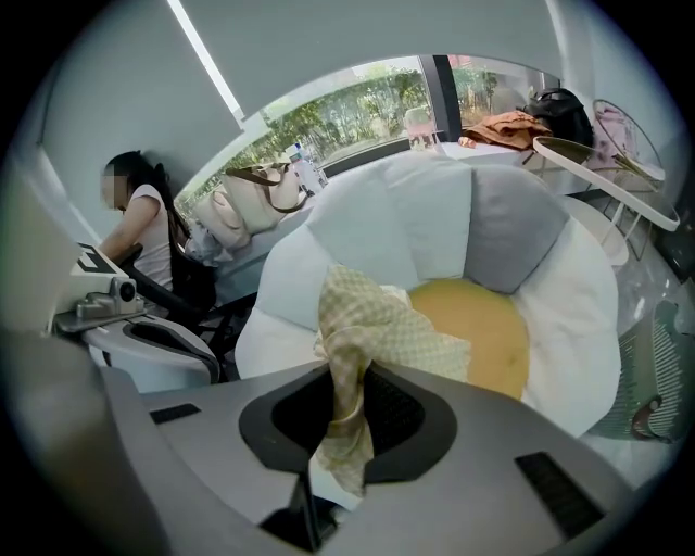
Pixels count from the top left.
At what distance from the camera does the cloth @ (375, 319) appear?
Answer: 10.5 centimetres
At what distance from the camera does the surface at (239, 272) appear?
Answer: 75.2 centimetres
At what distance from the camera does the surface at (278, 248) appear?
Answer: 42.7 centimetres
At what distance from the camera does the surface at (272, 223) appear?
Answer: 56.6 centimetres
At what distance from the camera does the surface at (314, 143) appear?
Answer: 80.4 centimetres
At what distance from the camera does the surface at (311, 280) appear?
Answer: 39.0 centimetres
